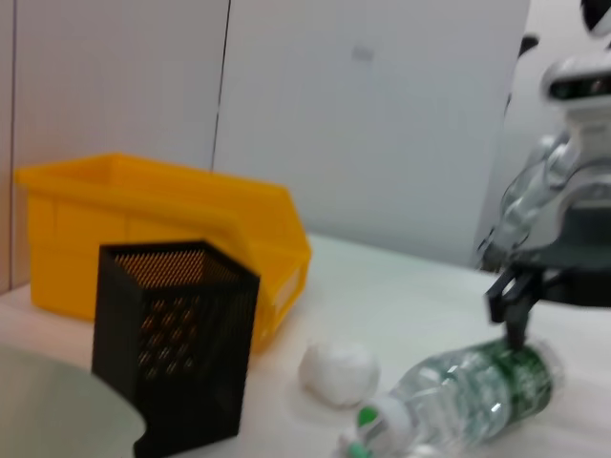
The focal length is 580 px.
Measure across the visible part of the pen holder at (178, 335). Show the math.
True size ≈ 9.6 cm
Edge pixels: (92, 344), (248, 355)
Size in pixels = sqrt((248 - 92)^2 + (355 - 344)^2) = 156 px
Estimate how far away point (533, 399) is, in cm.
40.0
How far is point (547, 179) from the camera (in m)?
1.819
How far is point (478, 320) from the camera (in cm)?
61.8
